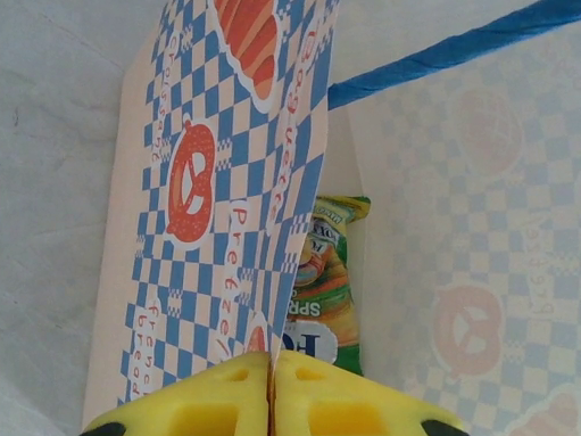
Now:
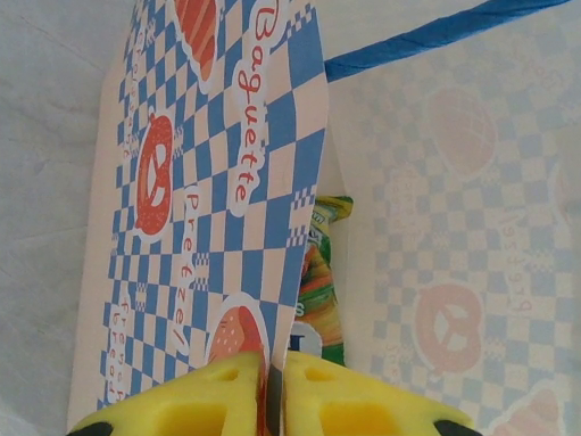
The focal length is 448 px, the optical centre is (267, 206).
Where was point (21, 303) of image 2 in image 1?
[39, 297]
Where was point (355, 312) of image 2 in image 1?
[371, 313]
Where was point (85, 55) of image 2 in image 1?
[106, 53]
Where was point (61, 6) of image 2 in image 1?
[83, 5]
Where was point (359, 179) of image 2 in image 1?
[377, 179]
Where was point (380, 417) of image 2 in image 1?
on the gripper
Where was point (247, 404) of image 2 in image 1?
on the gripper
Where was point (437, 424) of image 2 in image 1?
on the gripper
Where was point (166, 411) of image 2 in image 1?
on the gripper
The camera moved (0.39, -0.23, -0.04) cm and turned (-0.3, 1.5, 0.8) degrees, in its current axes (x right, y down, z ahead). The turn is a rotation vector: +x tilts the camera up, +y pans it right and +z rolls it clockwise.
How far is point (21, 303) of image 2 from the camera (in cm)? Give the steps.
In image 1: (39, 297)
Lens distortion: small
Corrected for the turn = (39, 297) rotated by (0.3, -1.5, -0.8) degrees = (26, 299)
Shift in x = 26 - 21 = 5 px, too small to triangulate
Depth ≈ 30.2 cm
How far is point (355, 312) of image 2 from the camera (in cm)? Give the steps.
In image 1: (371, 313)
Lens distortion: small
Corrected for the turn = (371, 313) rotated by (0.3, -1.5, -0.8) degrees = (360, 309)
Shift in x = 360 - 355 = 5 px, too small to triangulate
Depth ≈ 32.5 cm
